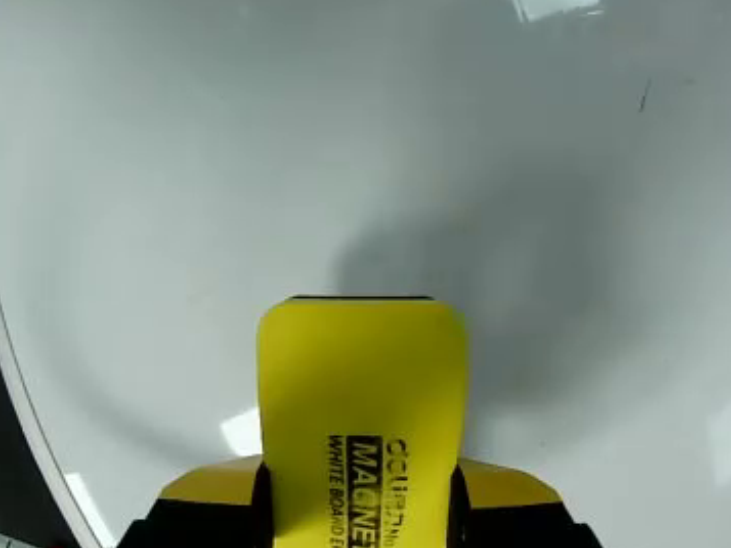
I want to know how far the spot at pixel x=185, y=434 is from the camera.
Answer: Approx. 161 mm
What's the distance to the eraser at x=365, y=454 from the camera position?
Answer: Approx. 92 mm
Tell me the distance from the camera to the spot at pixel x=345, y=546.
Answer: Approx. 91 mm
